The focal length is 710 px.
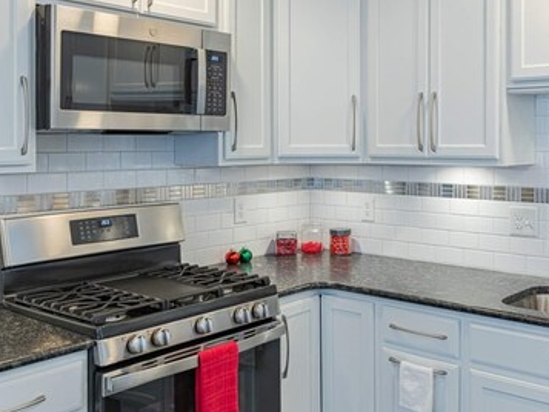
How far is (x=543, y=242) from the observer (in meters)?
2.87

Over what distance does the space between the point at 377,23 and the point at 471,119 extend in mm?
642

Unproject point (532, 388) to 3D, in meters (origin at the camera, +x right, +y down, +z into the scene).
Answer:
(0.86, 0.60, 2.27)

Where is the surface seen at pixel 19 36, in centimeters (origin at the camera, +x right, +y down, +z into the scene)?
(-78, -52, 232)

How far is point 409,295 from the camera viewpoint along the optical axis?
260 cm

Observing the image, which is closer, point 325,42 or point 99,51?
point 99,51

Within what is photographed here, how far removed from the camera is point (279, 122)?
319 cm

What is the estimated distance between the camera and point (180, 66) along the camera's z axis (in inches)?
108

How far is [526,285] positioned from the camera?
2.74 m

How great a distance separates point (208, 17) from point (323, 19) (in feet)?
1.91

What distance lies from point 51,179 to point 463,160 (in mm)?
1584

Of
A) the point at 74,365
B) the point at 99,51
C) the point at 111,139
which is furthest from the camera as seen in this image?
the point at 111,139

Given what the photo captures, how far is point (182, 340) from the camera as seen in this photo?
7.53ft

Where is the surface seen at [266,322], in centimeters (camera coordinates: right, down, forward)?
(-3, 43, 263)

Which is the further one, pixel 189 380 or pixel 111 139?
pixel 111 139

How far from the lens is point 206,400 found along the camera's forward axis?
2.31m

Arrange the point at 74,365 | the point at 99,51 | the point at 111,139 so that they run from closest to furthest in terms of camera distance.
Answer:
the point at 74,365 < the point at 99,51 < the point at 111,139

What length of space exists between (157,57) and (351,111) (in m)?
0.94

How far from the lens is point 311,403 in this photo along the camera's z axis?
291cm

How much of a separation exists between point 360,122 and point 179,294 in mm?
1205

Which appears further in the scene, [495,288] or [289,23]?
[289,23]

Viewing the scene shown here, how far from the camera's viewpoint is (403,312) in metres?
2.65

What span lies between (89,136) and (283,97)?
0.85 metres
